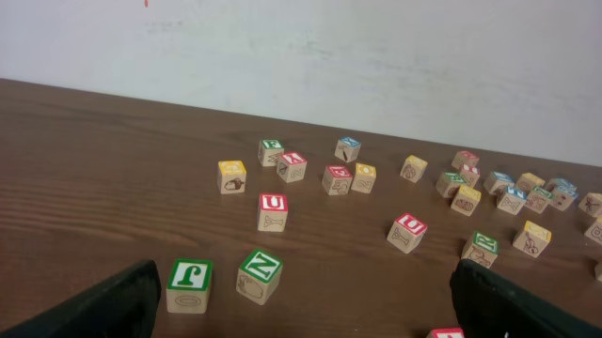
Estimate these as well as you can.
Input: State whether the block located at 260,270 appears left or right of the gripper.
Output: left
Input: How far in front of the end effector tip, along its axis, is the block located at 260,270? Roughly is fine.
Output: 0.12 metres
Input: Does the end effector have to travel left to line up with the cube located at 408,229? True or false?
Output: false
